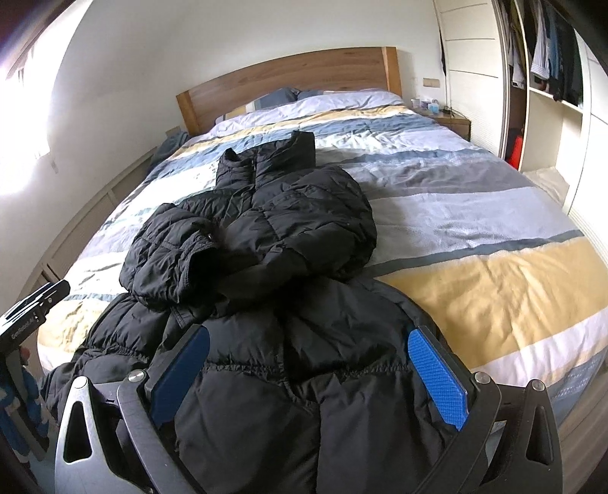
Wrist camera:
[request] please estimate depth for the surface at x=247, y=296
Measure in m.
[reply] About 0.249 metres.
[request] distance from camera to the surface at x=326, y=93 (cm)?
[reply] It's roughly 143.1 centimetres from the lens.
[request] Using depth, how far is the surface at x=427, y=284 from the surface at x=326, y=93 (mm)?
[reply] Around 1701 millimetres.
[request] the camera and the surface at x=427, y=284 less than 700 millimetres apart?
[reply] Yes
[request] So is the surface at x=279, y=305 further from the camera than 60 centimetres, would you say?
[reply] No
